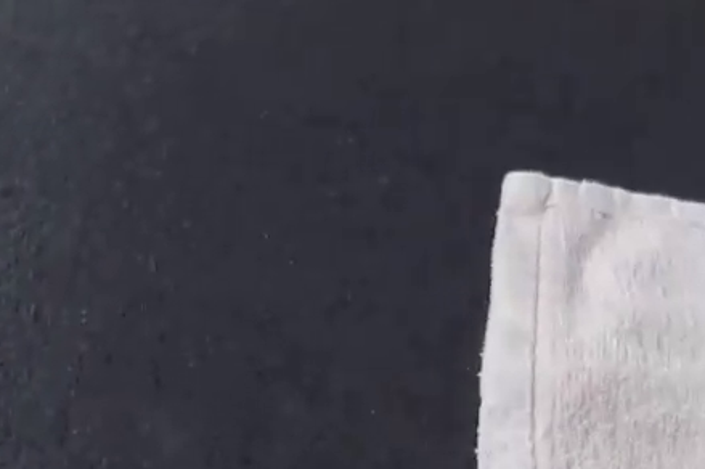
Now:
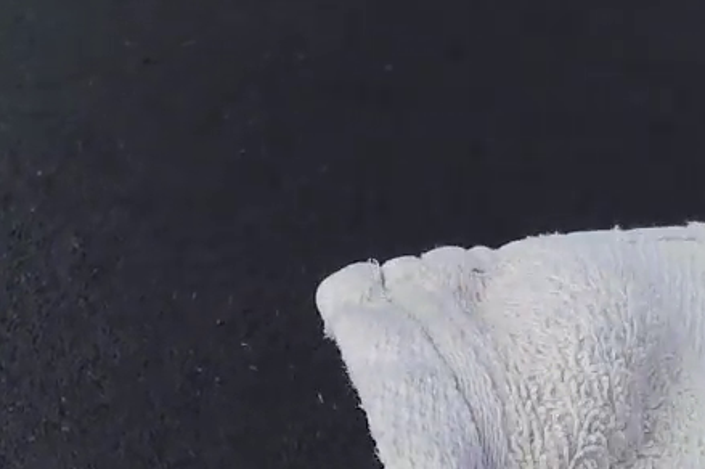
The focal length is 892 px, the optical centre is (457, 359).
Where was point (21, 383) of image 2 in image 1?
[315, 272]
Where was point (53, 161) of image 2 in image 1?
[378, 102]
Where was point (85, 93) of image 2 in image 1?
[414, 55]
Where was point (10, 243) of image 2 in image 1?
[327, 156]
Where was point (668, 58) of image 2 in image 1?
out of view
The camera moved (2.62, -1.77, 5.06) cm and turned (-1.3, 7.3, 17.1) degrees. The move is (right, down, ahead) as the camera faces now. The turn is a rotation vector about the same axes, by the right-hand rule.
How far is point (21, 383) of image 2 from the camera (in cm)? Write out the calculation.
In image 1: (315, 272)
Lens distortion: too large to triangulate
Depth ≈ 18.3 cm
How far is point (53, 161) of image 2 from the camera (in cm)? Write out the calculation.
In image 1: (378, 102)
Lens distortion: too large to triangulate
Depth ≈ 20.8 cm
